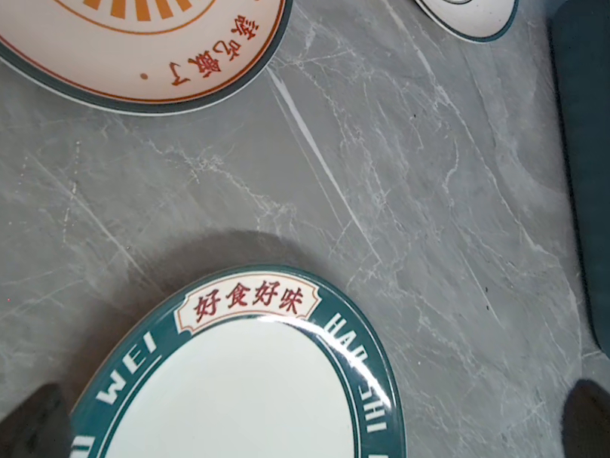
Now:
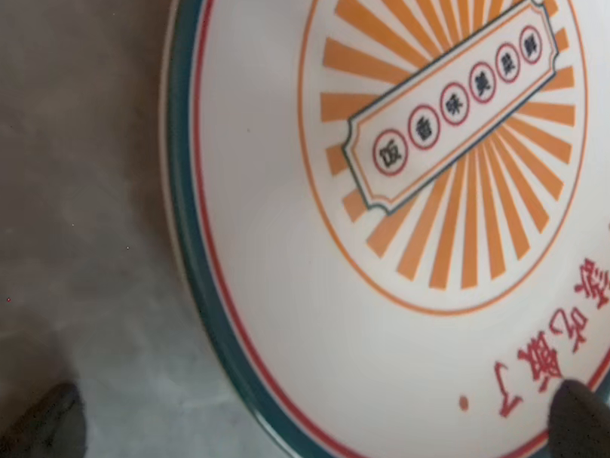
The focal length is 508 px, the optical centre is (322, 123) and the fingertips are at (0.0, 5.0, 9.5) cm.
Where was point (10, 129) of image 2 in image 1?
out of view
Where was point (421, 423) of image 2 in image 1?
[112, 79]
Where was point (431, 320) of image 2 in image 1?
[116, 33]
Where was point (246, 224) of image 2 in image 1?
out of view
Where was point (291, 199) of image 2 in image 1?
out of view
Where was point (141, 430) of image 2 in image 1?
out of view
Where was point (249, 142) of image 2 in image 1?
out of view
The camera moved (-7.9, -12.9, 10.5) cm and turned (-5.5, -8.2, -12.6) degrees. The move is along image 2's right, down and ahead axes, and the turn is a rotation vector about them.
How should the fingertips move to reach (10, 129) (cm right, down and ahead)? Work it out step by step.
Same point in image 1: out of view, so can't triangulate
Depth ~ 9.3 cm
Right of the camera = (x - centre x) * depth / focal length = (10 - 322) * 9.3 / 508 = -5.7 cm
Down from the camera = (y - centre y) * depth / focal length = (129 - 123) * 9.3 / 508 = 0.1 cm
Offset = (right, down, depth) - fingertips = (-5.7, 0.1, 9.3) - (0.0, 5.0, 9.5) = (-5.7, -4.9, -0.2) cm
Between the fingers? no
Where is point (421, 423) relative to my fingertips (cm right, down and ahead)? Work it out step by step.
Same point in image 1: (112, 79)
Lens distortion: small
With the camera's turn undone = (112, 79) rotated by (5.5, 8.2, 12.6) degrees = (209, -3)
Shift in y = -3 - 423 = -426 px
Pixels from centre = -3 - 123 = -126 px
Depth = (focal length * move down - pixels from centre * move ahead) / shift = (508 * (-12.9) - (-126) * 10.5) / (-426) = (-6553.2 - (-1323)) / (-426) = -5230.2 / (-426) = 12.3 cm
Right of the camera ~ 2.4 cm
Down from the camera ~ 6.8 cm
Offset = (right, down, depth) - fingertips = (2.4, 6.8, 12.3) - (0.0, 5.0, 9.5) = (2.4, 1.8, 2.8) cm
Between the fingers? no
